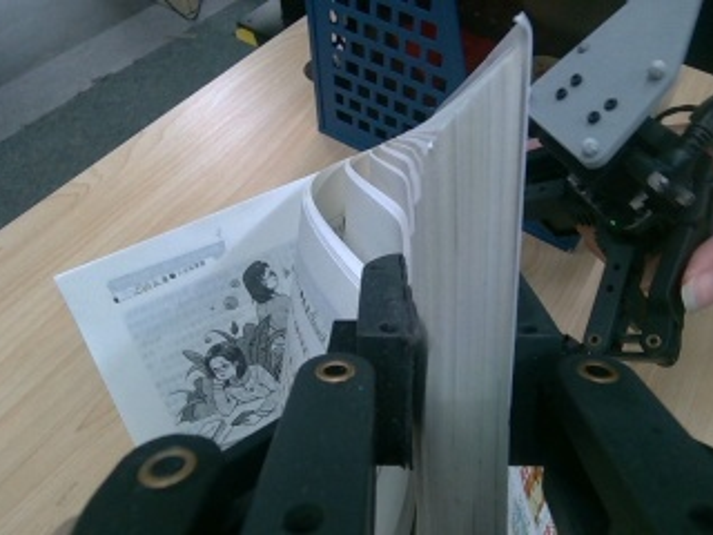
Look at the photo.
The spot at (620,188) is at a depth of 194 mm.
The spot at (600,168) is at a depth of 191 mm.
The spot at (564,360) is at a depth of 73 mm.
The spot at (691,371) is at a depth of 330 mm.
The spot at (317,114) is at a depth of 479 mm.
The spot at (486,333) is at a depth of 75 mm.
